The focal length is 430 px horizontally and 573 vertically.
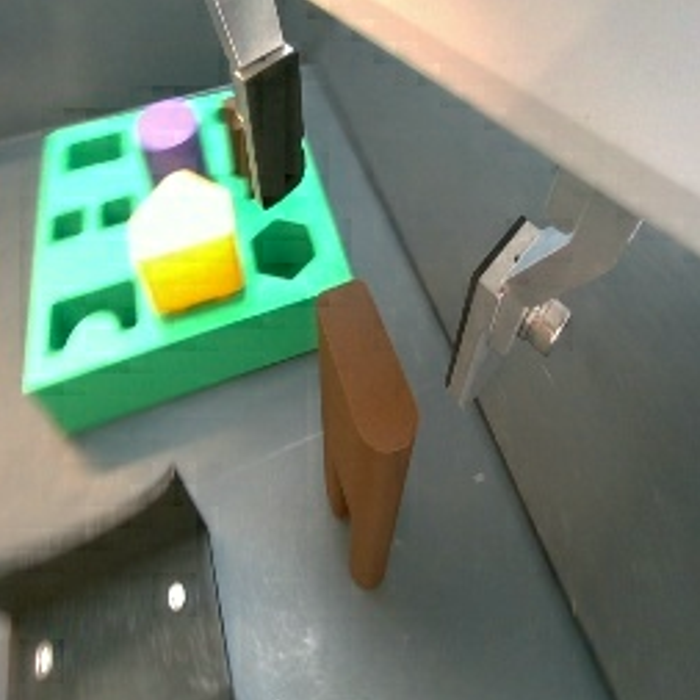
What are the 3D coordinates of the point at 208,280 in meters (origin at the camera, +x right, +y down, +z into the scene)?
(-0.095, -0.035, 0.290)

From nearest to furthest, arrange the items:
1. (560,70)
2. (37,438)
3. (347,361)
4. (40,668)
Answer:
(560,70) < (347,361) < (40,668) < (37,438)

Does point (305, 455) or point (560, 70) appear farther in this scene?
point (305, 455)

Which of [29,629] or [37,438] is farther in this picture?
[37,438]

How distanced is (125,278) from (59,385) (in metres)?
0.074

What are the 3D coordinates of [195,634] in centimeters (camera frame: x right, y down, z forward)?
(-9.2, 12.8, 25.3)

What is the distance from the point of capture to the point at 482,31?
7.1 cm

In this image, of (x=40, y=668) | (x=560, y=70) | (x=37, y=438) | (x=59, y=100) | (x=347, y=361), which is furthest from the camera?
(x=59, y=100)

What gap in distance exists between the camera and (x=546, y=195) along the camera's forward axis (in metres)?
0.313

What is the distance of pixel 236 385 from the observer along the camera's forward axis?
0.339 m

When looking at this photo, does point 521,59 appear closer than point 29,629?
Yes

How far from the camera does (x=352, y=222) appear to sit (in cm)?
42.6

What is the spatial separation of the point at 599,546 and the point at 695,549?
0.151 feet

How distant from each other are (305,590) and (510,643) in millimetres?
128

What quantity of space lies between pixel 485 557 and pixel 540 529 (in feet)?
0.127

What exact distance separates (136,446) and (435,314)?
0.251m

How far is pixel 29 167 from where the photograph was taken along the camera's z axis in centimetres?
45.7

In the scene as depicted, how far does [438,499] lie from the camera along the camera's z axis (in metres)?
0.302

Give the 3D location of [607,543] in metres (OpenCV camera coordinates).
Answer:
(0.152, 0.086, 0.256)

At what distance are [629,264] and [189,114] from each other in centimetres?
31.9

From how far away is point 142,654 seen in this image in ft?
0.815

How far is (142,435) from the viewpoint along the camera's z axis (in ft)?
1.044

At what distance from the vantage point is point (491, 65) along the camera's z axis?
72 mm
